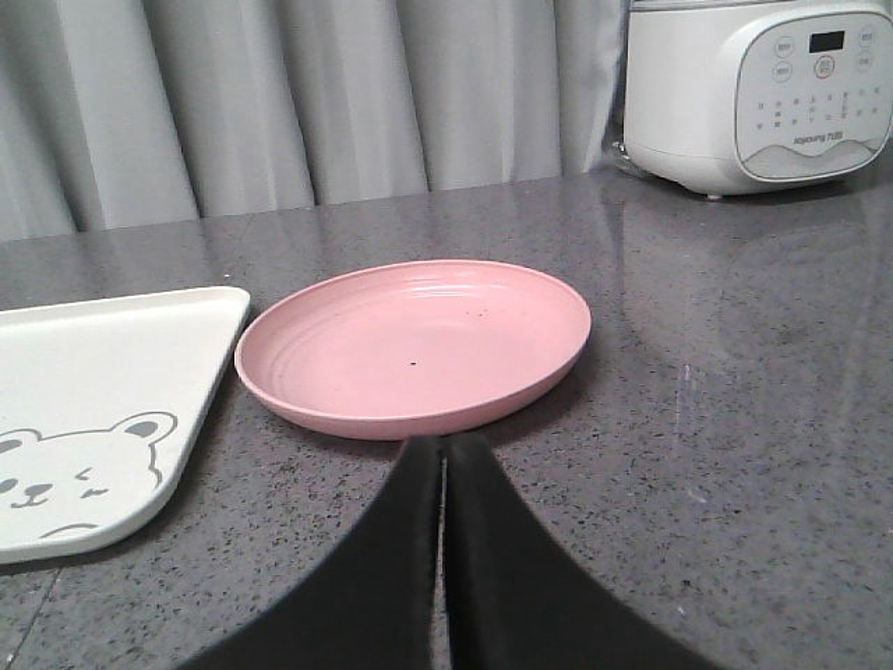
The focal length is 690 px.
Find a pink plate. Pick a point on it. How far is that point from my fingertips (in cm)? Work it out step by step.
Where the fingertips would meet: pixel (446, 487), depth: about 12.0 cm
Pink plate: pixel (426, 348), depth: about 41.2 cm
Ahead = object depth - fingertip depth = 41.2 - 12.0 = 29.2 cm
Right of the fingertips: about -1.2 cm
Down from the fingertips: about -1.0 cm
Total distance = sqrt(ahead^2 + right^2 + down^2) = sqrt(29.2^2 + (-1.2)^2 + (-1.0)^2) = 29.2 cm
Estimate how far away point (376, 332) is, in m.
0.43
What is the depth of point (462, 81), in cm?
76.2
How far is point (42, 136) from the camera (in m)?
0.73
